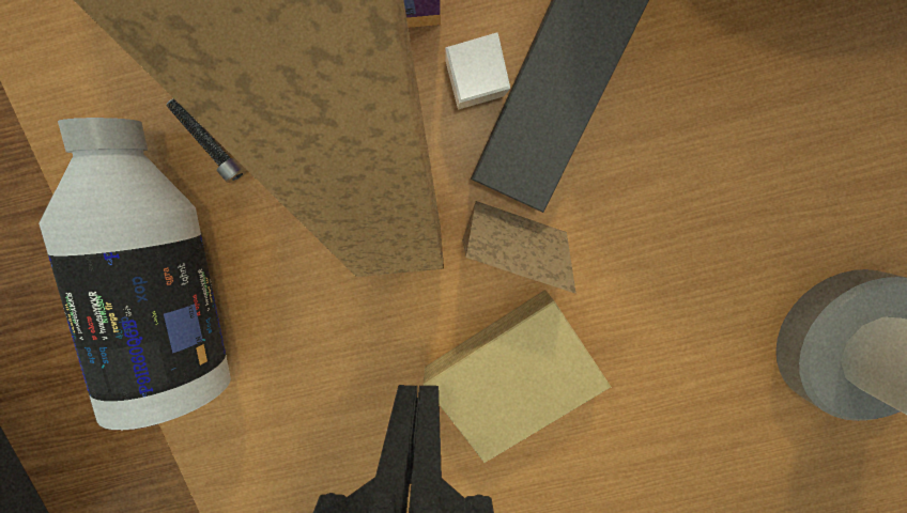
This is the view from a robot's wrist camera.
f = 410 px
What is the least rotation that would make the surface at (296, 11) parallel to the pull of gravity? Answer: ~30°.
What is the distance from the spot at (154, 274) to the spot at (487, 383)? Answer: ~17 cm.
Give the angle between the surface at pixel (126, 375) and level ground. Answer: ~12°.
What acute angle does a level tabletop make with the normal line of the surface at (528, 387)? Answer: ~90°.
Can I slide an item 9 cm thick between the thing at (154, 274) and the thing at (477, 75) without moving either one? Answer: Yes.
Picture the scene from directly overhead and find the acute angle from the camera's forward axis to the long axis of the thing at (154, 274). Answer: ~1°.
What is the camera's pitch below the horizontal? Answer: ~77°.
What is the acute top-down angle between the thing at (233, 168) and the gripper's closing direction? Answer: ~52°.
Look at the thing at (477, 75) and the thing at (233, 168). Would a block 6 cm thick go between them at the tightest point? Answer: Yes.
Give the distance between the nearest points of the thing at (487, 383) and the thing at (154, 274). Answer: ~11 cm.
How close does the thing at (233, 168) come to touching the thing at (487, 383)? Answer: ~15 cm.
